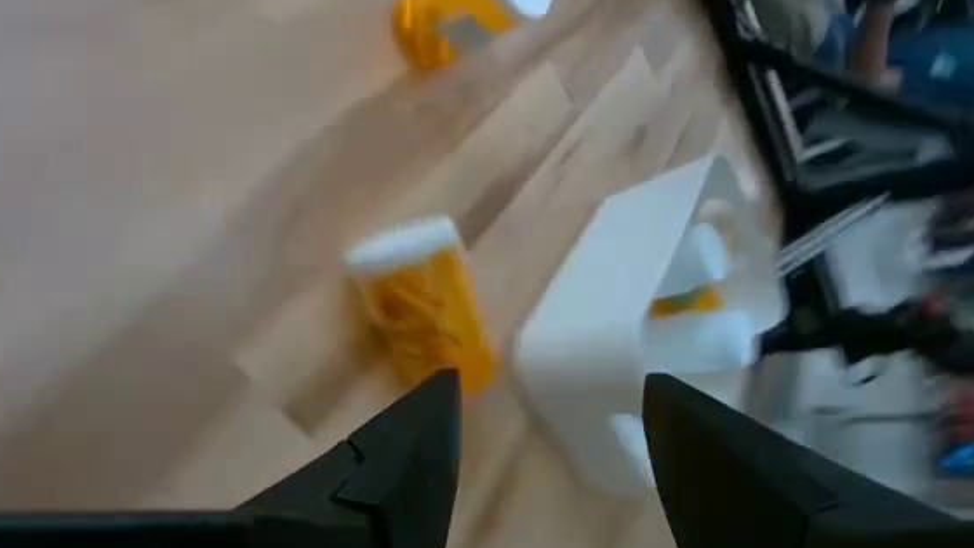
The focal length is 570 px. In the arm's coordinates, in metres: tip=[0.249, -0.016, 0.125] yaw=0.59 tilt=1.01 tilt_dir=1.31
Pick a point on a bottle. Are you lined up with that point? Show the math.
Bottle: at (409, 272)
Going straight down, the gripper lands at: (247, 421)
Offset right in the picture ≈ 0.039 m
Offset up in the picture ≈ 0.055 m
Picture right, in the arm's axes = (cos(yaw), sin(yaw)) = (cos(0.59), sin(0.59)) = (0.831, 0.556)
Picture up, in the arm's axes = (-sin(yaw), cos(yaw)) = (-0.556, 0.831)
Move = offset right * picture right + offset up * picture up = 0.039 * (0.831, 0.556) + 0.055 * (-0.556, 0.831) = (0.002, 0.067) m
Goal = tip + move = (0.249, -0.016) + (0.002, 0.067) = (0.251, 0.051) m
Length of the move = sqrt(0.002^2 + 0.067^2) = 0.067 m
Lined up (within 0.02 m)? 0.067 >= 0.02, so no
